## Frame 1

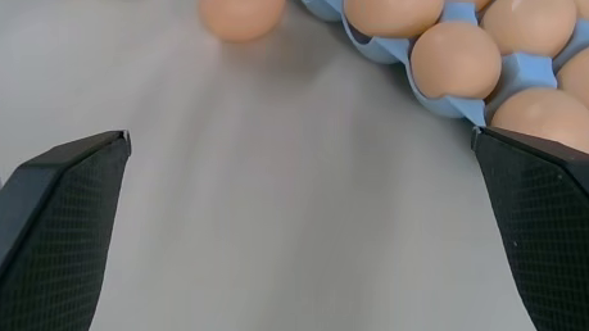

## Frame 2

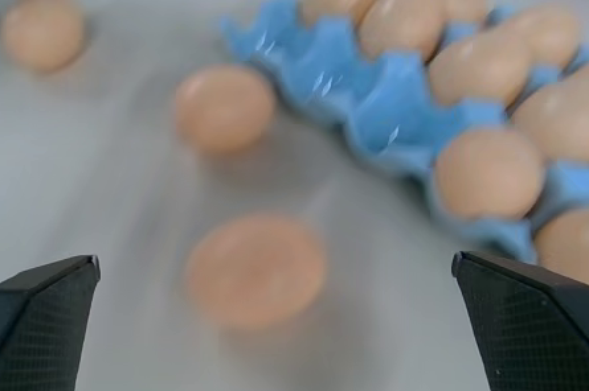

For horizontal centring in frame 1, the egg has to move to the left.
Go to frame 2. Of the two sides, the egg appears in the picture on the right.
